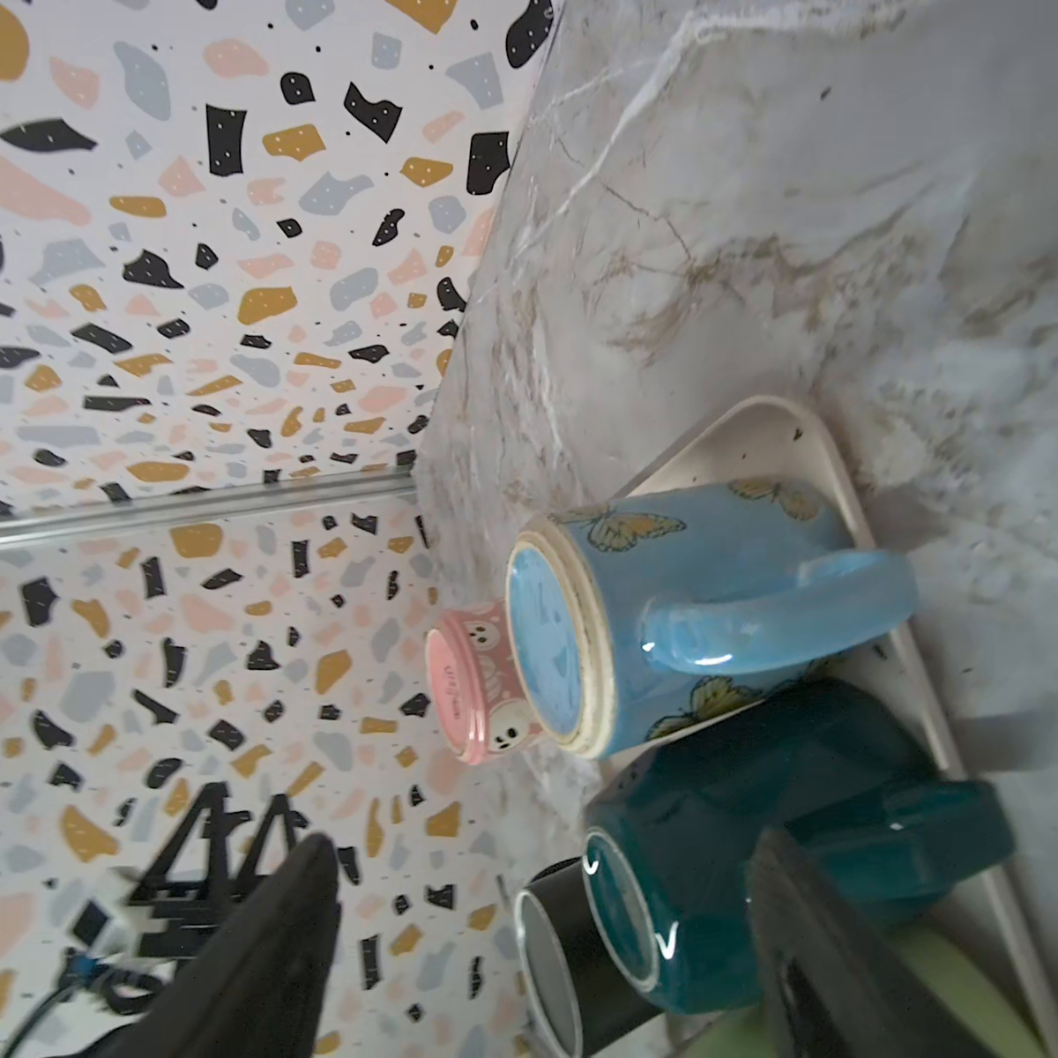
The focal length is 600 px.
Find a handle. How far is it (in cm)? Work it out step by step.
Location: (848, 600)
Edge pixels: (648, 655), (914, 581)
Apparent span = √((914 - 648)² + (655 - 581)²) = 276 px
Actual span ≈ 8.2 cm
Distance from the camera = focal length × actual span / apparent span = 600 × 8.2 / 276 = 17.8 cm
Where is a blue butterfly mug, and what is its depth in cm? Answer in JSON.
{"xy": [695, 556], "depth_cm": 20.0}
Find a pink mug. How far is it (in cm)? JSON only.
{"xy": [489, 721], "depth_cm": 32.2}
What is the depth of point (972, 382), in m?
0.18
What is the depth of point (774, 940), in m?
0.08
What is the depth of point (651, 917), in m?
0.18
